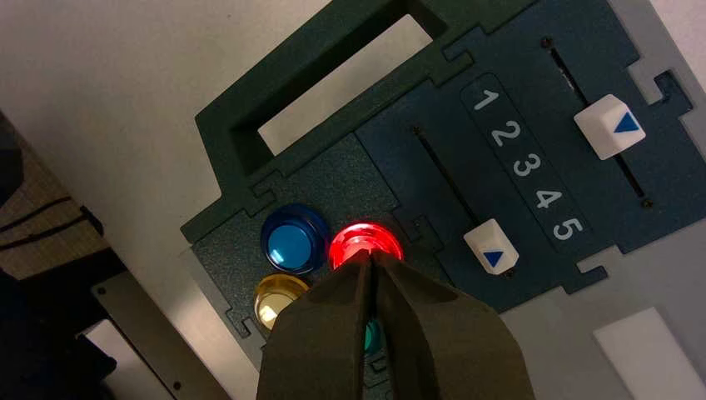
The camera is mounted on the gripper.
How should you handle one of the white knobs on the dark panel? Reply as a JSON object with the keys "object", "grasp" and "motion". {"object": "white slider knob", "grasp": "close the fingers gently on opposite sides of the knob", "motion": "slide it along its slot without lifting or twisting it"}
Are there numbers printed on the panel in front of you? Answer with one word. Yes
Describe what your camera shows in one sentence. My dark gripper is over a dark panel with a handle, which has a cluster of round coloured buttons, one of them glowing red, and two white slider knobs beside the numbers 1 to 5.
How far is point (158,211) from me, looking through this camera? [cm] 27.6 centimeters
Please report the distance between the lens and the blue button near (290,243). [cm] 15.3 centimeters
